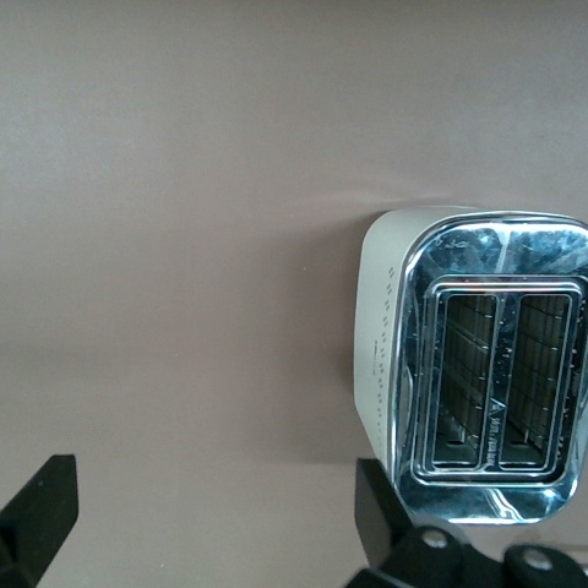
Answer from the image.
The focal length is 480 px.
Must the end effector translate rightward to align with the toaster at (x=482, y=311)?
Yes
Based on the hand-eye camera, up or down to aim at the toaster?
Up
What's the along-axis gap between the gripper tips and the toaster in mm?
~194 millimeters
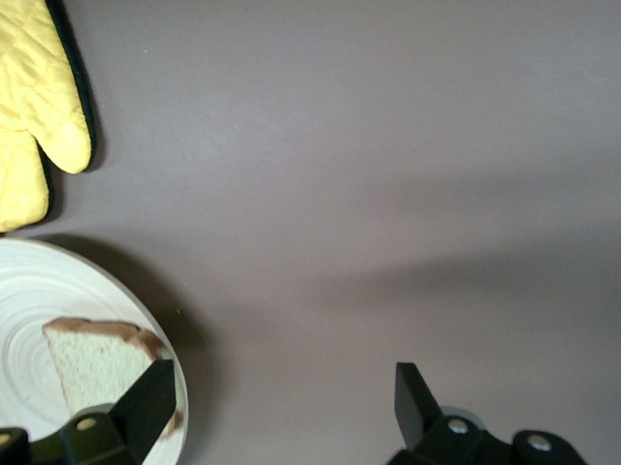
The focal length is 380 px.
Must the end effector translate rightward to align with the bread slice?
No
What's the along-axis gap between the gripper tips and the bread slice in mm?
~161 millimeters
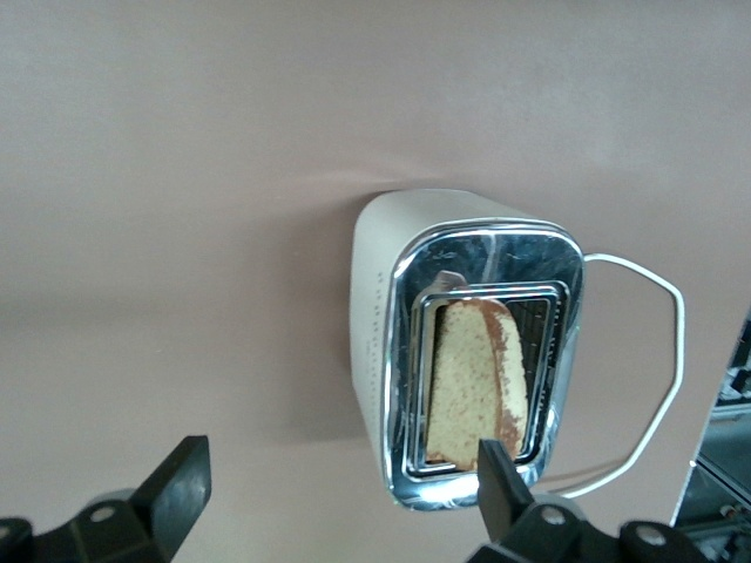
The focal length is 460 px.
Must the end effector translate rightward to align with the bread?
Yes
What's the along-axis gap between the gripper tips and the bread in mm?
~111 millimeters
